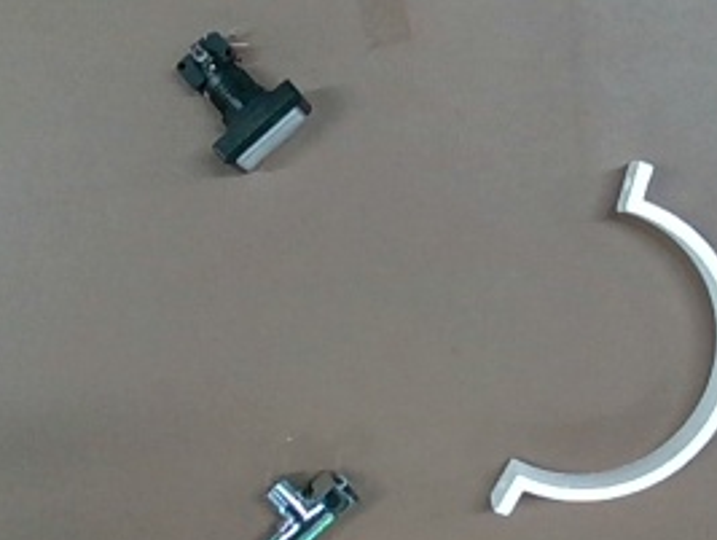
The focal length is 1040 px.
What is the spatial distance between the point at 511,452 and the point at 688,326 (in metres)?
0.115

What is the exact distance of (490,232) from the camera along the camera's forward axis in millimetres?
546

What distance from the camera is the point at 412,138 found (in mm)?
544

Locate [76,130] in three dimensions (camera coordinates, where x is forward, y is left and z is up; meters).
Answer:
(0.549, 0.145, 0.071)

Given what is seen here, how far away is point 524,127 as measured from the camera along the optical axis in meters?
0.543

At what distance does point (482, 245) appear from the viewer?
54.6cm

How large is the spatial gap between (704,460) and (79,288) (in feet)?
1.137

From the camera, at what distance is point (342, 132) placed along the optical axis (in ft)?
1.788

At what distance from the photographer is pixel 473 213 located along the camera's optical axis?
54.6cm

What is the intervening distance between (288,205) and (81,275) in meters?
0.115

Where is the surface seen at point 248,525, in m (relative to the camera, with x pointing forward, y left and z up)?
(0.559, 0.060, -0.140)

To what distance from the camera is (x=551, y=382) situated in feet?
1.804

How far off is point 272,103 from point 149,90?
0.072 meters

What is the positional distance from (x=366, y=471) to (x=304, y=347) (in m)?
0.075

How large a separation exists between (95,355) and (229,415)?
3.07 inches

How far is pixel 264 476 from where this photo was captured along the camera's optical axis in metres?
0.557

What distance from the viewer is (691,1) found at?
1.760ft

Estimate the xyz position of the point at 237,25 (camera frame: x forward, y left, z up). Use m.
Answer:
(0.544, 0.061, 0.122)
